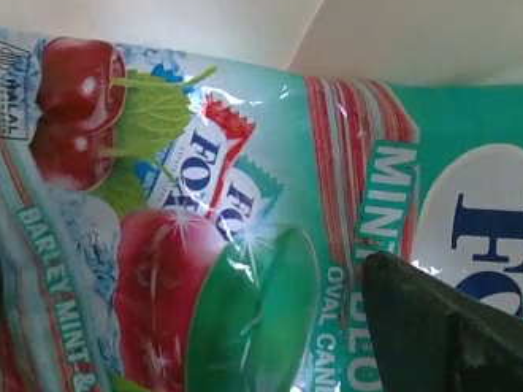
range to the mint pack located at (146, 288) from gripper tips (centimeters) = 1.7
